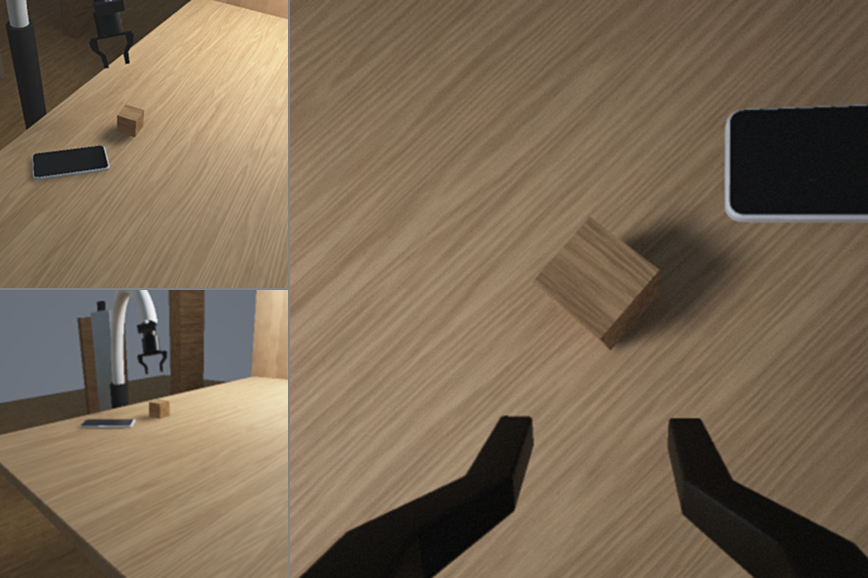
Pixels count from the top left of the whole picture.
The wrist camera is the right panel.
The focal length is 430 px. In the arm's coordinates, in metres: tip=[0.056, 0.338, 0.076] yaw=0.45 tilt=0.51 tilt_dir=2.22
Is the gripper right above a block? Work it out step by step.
Block: at (600, 283)
Where the gripper would land: (629, 417)
Error right in the image ≈ -0.012 m
Error up in the image ≈ 0.070 m
Image right, in the arm's axes = (cos(yaw), sin(yaw)) = (cos(0.45), sin(0.45)) = (0.900, 0.435)
Image up, in the arm's axes = (-sin(yaw), cos(yaw)) = (-0.435, 0.900)
Move = error right × image right + error up × image up = -0.012 × (0.900, 0.435) + 0.070 × (-0.435, 0.900) = (-0.041, 0.058) m
New position = tip + move = (0.056, 0.338) + (-0.041, 0.058) = (0.015, 0.396) m
Distance to move = √((-0.041)² + 0.058²) = 0.071 m
Lined up (within 0.02 m)? 0.071 ≥ 0.02, so no
